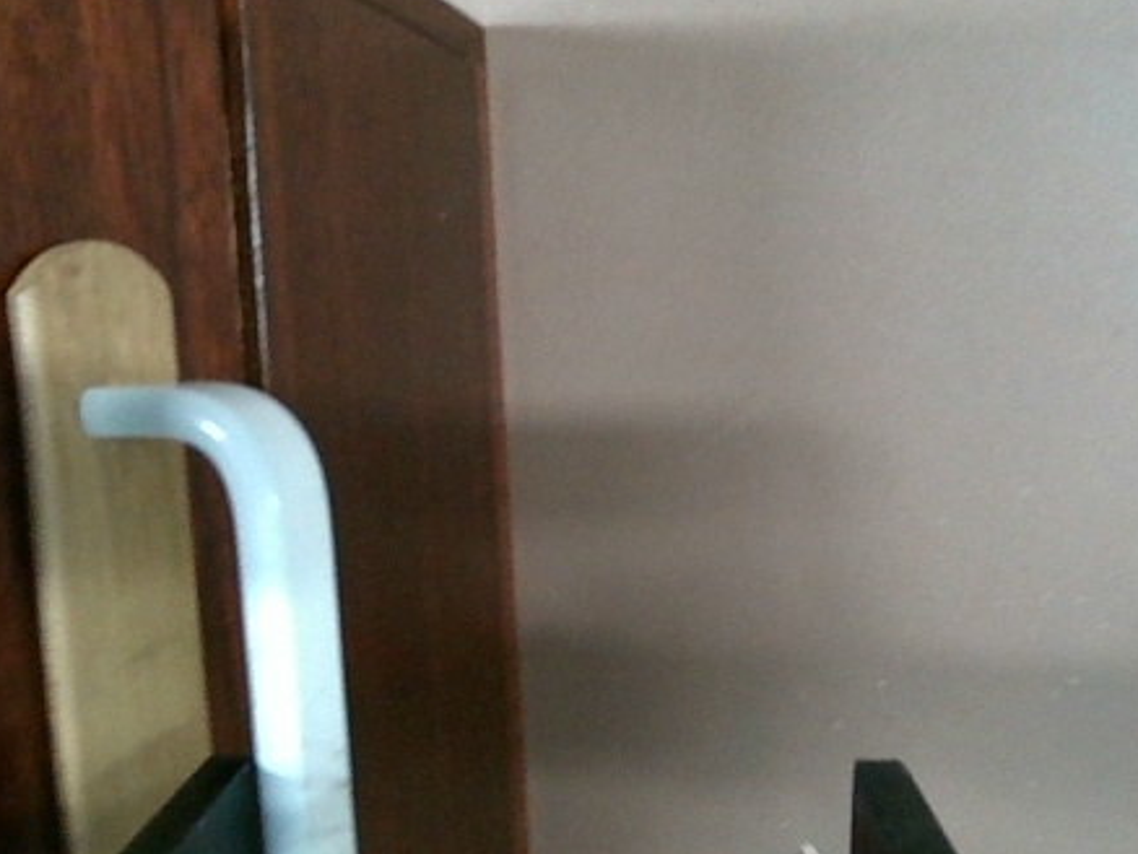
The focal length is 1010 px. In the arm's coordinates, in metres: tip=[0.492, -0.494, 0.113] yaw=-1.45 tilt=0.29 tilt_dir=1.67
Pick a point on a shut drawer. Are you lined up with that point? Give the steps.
Shut drawer: at (92, 317)
Spot straight below the gripper: (710, 616)
Error right in the picture ≈ -0.059 m
Error up in the picture ≈ 0.082 m
Picture right, in the arm's axes = (cos(yaw), sin(yaw)) = (cos(-1.45), sin(-1.45)) = (0.121, -0.993)
Picture up, in the arm's axes = (-sin(yaw), cos(yaw)) = (0.993, 0.121)
Move = error right * picture right + error up * picture up = -0.059 * (0.121, -0.993) + 0.082 * (0.993, 0.121) = (0.074, 0.069) m
Target = tip + move = (0.492, -0.494) + (0.074, 0.069) = (0.566, -0.425) m
Distance to move = sqrt(0.074^2 + 0.069^2) = 0.101 m
Lined up (within 0.02 m)? 0.101 >= 0.02, so no
